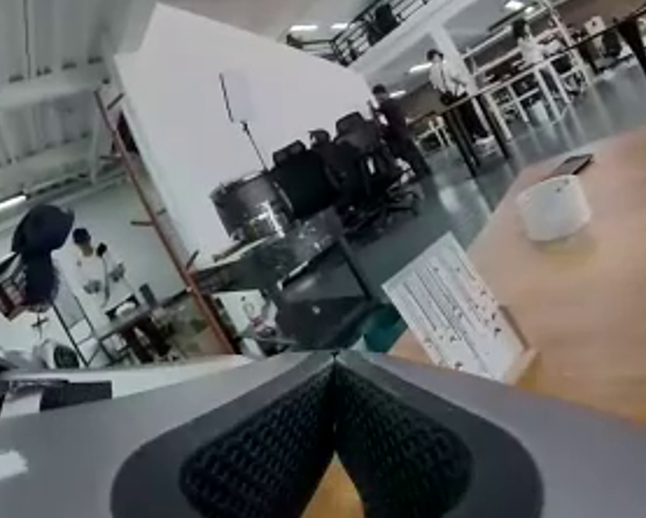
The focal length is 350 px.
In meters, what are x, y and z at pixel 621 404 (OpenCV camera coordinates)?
(0.212, 0.118, 0.210)

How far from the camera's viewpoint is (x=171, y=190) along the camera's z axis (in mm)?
2660

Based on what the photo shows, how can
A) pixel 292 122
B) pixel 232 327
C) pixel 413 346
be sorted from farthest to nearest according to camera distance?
pixel 292 122 > pixel 232 327 > pixel 413 346

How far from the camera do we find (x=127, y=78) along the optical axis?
2412 mm

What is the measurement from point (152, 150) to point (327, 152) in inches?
59.50

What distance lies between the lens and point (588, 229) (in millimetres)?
434

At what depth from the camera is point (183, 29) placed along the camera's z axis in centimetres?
304.5

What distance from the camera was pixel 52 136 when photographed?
319.4 cm

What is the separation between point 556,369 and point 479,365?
7.1cm

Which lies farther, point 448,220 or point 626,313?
point 448,220

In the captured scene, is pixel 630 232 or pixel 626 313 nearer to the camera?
pixel 626 313

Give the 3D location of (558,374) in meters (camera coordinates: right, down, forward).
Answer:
(0.200, 0.109, 0.275)

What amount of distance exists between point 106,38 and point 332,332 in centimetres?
271.8

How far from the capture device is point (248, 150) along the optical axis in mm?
3216

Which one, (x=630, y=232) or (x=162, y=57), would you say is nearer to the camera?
(x=630, y=232)

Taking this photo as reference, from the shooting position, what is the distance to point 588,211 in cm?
45.5

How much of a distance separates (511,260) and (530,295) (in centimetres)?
11.9

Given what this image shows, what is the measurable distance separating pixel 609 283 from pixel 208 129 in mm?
3198

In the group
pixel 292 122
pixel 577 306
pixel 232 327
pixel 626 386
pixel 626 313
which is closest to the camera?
pixel 626 386

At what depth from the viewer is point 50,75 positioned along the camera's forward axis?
7.375ft

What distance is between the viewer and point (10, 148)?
9.581 feet

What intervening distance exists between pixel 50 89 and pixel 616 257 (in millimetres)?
3493

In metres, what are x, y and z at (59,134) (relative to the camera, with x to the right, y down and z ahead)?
(-2.951, -1.237, 3.238)
